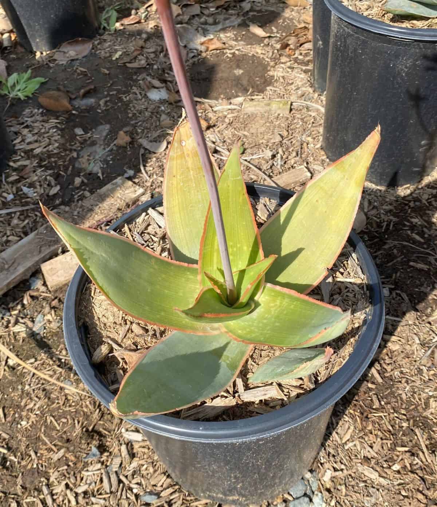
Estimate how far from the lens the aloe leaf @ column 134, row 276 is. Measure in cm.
62
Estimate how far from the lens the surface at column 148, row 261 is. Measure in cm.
63
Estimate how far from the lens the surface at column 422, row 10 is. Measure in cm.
92
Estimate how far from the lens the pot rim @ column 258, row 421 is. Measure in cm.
59
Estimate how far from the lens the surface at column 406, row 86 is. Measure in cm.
92
